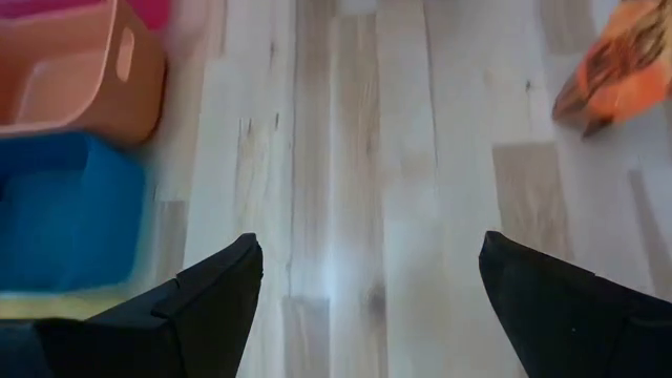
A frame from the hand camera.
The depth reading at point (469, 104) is 0.281 m.
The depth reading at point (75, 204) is 0.335 m.
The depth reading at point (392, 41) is 0.311 m.
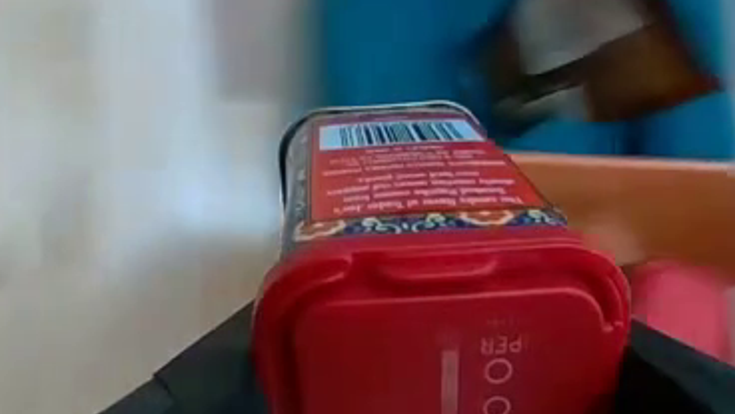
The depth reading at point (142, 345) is 0.261 m.
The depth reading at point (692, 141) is 0.332 m.
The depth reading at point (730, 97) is 0.313 m.
